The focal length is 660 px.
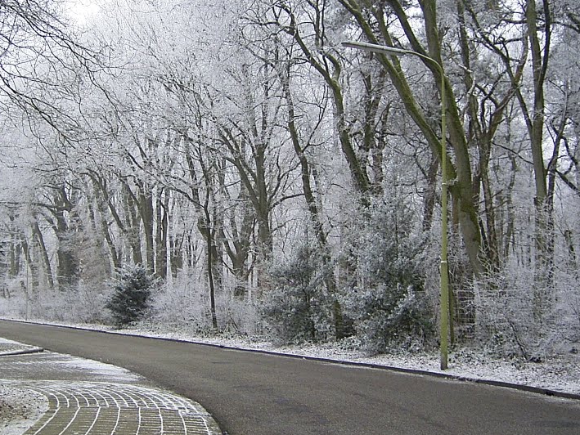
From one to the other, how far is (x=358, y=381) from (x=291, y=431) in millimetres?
4874

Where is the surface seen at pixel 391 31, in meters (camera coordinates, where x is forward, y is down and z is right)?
(24.71, -6.92, 3.75)

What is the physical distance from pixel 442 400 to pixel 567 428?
7.36 ft

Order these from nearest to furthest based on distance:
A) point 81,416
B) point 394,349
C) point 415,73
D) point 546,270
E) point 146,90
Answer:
point 81,416 → point 546,270 → point 394,349 → point 415,73 → point 146,90

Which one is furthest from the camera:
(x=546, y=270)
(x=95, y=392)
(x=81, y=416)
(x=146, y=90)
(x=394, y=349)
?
(x=146, y=90)

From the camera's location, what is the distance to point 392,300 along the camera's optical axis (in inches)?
688

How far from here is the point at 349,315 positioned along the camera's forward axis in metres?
18.4

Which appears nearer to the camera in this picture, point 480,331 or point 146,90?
point 480,331

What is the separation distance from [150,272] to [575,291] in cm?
2247

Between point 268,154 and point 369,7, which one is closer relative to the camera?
point 369,7

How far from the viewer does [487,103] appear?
89.8 feet

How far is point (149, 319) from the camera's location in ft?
99.8

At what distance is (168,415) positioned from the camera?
302 inches

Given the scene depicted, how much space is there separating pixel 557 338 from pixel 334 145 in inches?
593

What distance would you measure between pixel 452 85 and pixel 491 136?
2.11m

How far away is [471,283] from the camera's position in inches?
682

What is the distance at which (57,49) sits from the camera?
8.74m

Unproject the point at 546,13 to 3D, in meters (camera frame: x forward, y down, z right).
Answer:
(17.56, -5.30, 6.62)

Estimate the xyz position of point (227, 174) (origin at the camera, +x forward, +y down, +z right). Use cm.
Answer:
(3435, -225, -331)

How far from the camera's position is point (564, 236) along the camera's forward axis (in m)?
15.2

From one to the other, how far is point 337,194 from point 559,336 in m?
17.8

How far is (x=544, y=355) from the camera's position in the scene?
1456cm

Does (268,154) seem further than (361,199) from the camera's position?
Yes
